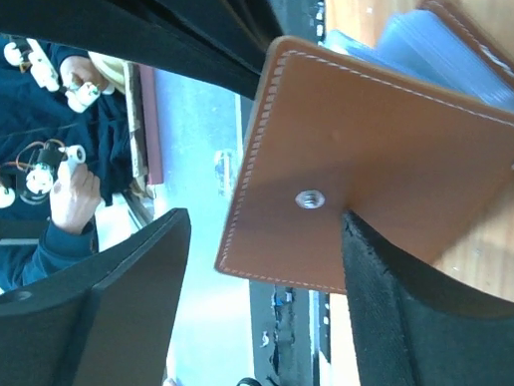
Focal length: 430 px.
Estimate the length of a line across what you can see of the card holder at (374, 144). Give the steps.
Physical span ≈ 12.9 cm
Opposite edges: (235, 276), (475, 25)
Apparent span = √((475 - 235)² + (276 - 25)²) = 347 px
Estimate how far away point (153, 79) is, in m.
0.634
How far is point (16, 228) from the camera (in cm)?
93.1
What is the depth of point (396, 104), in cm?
11.8
